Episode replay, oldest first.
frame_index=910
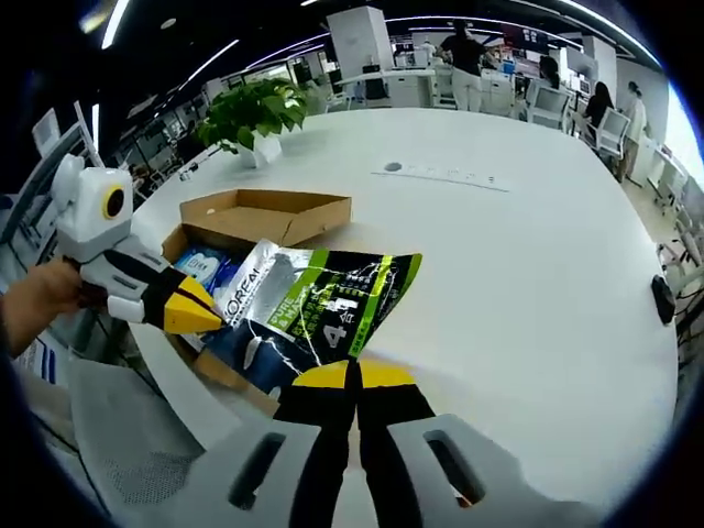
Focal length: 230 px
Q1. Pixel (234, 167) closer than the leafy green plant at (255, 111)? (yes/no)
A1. no

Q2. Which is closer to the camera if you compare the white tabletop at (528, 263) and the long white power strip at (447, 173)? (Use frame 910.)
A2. the white tabletop

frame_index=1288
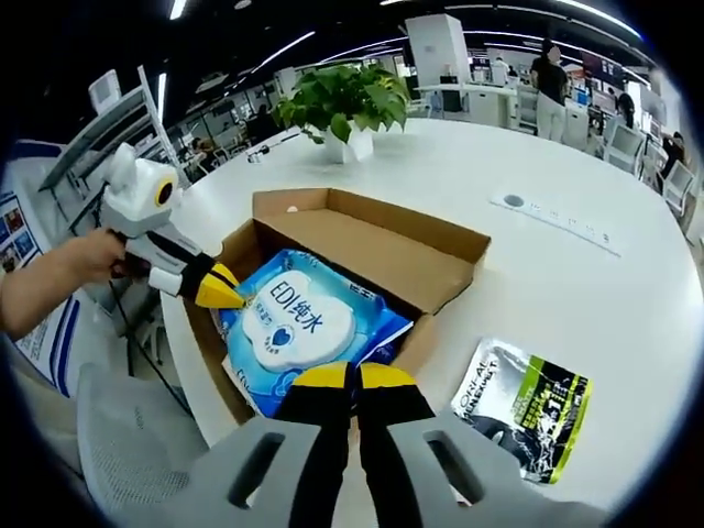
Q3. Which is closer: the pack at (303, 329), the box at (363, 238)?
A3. the pack

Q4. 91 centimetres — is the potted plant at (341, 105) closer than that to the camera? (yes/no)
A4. yes

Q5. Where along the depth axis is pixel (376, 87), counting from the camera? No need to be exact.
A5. 43 centimetres

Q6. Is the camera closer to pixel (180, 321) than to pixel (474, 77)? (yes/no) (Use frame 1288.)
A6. yes

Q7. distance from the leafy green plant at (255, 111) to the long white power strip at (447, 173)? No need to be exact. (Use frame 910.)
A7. 54 centimetres

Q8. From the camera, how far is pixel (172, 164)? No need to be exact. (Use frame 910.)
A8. 390 centimetres

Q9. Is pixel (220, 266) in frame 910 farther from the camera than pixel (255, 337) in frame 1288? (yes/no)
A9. yes

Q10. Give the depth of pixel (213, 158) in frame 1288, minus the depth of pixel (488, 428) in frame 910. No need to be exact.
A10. 415 centimetres

